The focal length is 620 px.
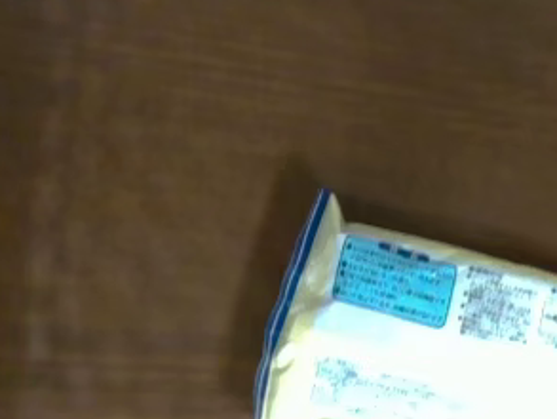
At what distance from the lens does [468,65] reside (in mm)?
347

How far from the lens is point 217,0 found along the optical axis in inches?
14.40

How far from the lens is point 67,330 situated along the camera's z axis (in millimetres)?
359

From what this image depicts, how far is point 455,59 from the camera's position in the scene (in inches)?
13.70

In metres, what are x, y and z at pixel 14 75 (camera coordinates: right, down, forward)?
(-0.140, -0.072, 0.374)

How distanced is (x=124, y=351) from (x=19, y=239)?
3.25 inches

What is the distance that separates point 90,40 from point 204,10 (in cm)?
6.4

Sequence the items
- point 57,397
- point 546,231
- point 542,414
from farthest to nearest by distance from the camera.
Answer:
point 57,397 → point 546,231 → point 542,414

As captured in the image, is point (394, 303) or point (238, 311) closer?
point (394, 303)

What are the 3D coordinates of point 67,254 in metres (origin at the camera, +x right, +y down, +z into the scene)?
(-0.111, 0.025, 0.362)

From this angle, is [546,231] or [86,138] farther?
[86,138]

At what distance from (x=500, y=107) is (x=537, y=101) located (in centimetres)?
2.2

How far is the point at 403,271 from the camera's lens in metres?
0.307

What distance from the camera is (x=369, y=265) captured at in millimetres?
309

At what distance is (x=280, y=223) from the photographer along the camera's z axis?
35.1 centimetres

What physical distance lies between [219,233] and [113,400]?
0.107 m

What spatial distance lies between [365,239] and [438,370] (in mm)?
77

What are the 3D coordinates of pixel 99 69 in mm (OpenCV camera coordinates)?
(-95, -76, 369)

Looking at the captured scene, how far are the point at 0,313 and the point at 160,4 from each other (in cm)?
18.9

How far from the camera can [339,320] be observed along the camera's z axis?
1.028ft

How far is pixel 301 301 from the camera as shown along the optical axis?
0.321 meters

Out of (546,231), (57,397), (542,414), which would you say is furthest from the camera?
(57,397)
